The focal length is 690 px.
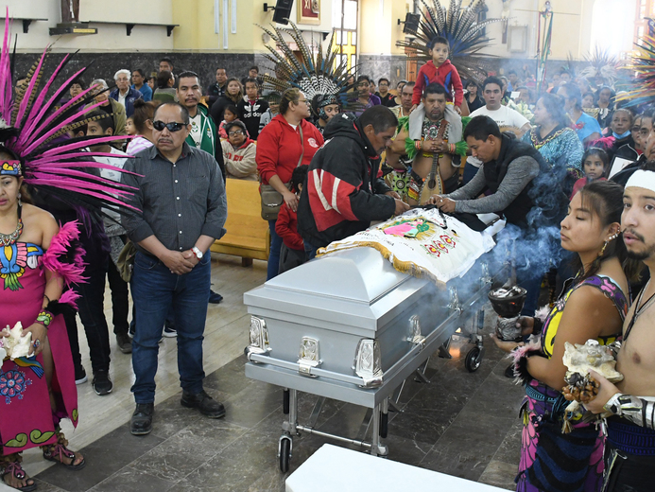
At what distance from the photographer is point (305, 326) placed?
344 centimetres

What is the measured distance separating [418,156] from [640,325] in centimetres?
357

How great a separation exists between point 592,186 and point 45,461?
306 cm

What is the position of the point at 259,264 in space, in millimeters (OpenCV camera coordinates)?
(-723, 195, 7453)

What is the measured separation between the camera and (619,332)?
2.30m

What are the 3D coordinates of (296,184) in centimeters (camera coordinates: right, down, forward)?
(-24, -47, 530)

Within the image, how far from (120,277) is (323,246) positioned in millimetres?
1544

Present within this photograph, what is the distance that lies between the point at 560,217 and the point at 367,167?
1.75 metres

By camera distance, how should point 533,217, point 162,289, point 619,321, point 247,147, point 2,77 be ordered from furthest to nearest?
point 247,147
point 533,217
point 162,289
point 2,77
point 619,321

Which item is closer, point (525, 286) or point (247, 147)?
point (525, 286)

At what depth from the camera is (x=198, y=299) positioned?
417 cm

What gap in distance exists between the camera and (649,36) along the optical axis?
5156 mm

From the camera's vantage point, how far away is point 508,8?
2230 centimetres

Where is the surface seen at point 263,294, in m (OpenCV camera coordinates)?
(-0.32, 0.25, 3.53)

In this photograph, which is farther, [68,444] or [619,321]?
[68,444]

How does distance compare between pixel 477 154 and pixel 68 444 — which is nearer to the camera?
pixel 68 444

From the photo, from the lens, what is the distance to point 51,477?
11.8 ft

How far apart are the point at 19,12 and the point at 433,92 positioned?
8.53 meters

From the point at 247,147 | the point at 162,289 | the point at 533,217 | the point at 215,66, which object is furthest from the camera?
the point at 215,66

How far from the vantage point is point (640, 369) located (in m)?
2.03

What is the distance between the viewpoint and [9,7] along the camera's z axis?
11.0 metres

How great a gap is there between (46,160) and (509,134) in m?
3.04

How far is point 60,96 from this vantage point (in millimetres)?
3558
